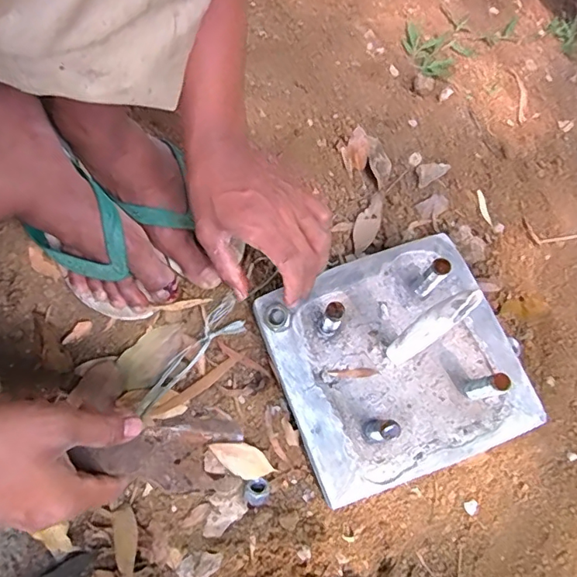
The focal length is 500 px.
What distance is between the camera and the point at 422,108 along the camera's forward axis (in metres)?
0.62

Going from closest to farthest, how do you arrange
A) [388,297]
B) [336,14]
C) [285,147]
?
[388,297]
[285,147]
[336,14]

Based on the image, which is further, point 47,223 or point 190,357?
point 190,357

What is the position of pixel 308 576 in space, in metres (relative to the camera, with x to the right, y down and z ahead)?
(0.018, 0.259, 0.449)

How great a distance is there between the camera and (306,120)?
58.2 cm

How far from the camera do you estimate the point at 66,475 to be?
12.23 inches

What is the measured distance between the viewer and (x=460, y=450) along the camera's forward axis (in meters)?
0.43

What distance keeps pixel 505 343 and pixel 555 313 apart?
0.523ft

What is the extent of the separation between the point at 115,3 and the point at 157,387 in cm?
35.2

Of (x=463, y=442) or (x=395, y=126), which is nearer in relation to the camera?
(x=463, y=442)

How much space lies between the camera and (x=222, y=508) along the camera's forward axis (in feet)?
1.53

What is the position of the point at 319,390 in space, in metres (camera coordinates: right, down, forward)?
(0.027, 0.089, 0.437)

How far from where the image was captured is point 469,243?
1.786 feet

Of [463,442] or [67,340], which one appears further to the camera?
[67,340]

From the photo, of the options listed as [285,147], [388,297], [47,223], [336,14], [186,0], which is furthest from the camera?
[336,14]

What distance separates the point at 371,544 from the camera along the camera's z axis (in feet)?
1.51

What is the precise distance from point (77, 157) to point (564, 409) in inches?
22.30

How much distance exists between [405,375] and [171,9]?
1.102 feet

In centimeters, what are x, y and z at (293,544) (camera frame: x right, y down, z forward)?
(0.5, 23.8, 46.5)

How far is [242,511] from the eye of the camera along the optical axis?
0.47 metres

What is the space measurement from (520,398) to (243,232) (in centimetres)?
28.5

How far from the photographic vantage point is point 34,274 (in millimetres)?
510

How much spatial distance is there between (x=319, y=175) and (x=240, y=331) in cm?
20.0
